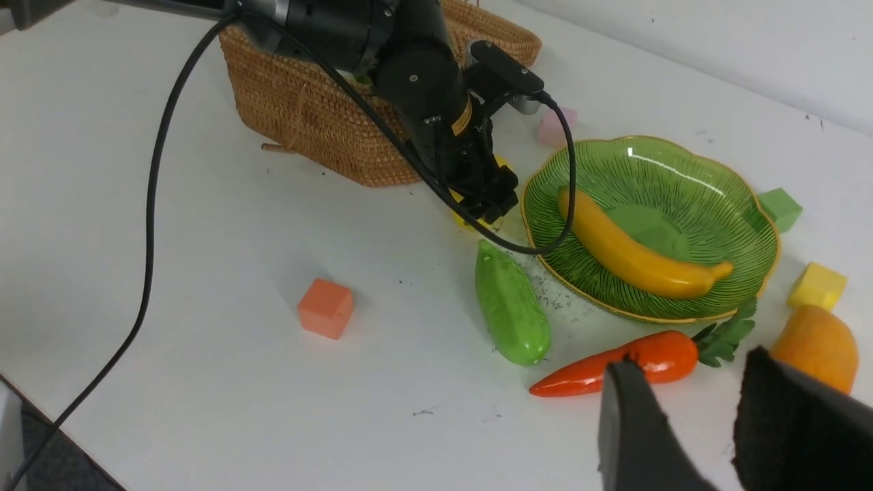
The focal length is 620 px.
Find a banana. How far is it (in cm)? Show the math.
Position in the image: (665, 277)
Endpoints: (573, 222), (710, 288)
Size in pixels = √((710 − 573)² + (288 − 222)²) = 152 px
Actual size ≈ 13.8 cm
Depth = focal length × actual size / size in pixels = 620 × 13.8 / 152 = 56.3 cm
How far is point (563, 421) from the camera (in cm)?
51.7
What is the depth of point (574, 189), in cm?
61.2
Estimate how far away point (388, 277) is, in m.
0.608
